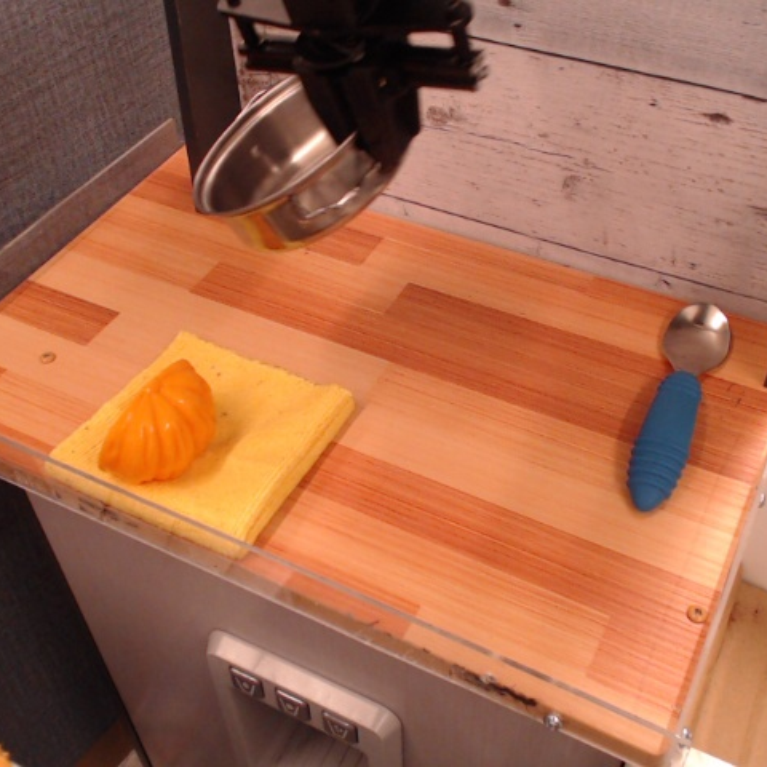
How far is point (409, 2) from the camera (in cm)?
33.1
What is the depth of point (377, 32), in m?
0.329
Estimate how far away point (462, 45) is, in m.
0.328
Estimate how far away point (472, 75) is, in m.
0.335
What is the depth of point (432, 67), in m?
0.338
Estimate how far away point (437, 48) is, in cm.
34.2
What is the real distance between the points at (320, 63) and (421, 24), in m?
0.050
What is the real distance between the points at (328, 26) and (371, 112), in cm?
3.6
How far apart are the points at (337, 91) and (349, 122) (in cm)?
1.4
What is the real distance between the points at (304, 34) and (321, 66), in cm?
1.6
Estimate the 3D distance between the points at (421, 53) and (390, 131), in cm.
3.2
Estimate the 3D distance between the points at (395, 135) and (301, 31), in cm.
5.1
